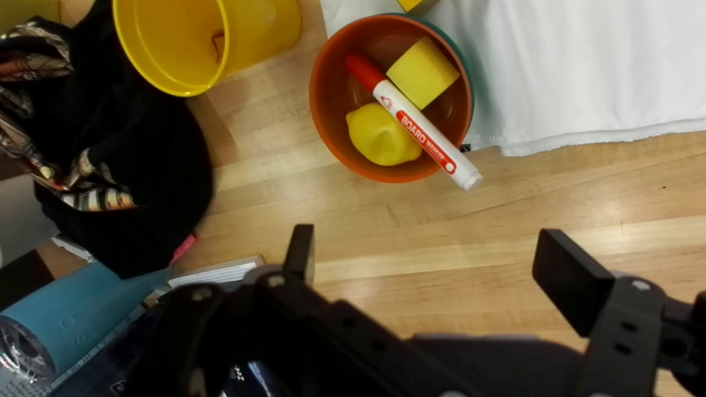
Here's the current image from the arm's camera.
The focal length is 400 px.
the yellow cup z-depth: 28.0cm.
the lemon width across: 5.6cm.
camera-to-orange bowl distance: 31.9cm.
